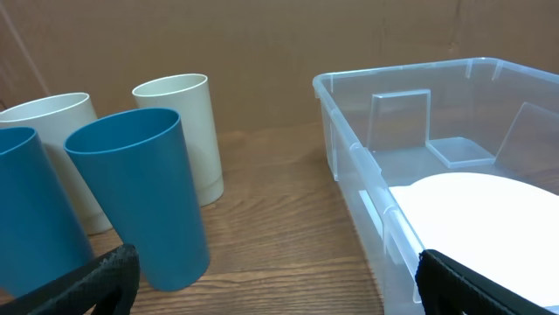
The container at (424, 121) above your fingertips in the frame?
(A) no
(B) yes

B

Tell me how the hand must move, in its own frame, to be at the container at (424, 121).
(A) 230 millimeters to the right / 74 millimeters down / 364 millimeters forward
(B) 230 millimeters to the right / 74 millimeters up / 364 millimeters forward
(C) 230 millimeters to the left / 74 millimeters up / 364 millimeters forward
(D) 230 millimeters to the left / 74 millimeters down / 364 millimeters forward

A

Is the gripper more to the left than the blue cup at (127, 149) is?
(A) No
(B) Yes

A

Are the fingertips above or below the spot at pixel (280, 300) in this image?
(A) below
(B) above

B

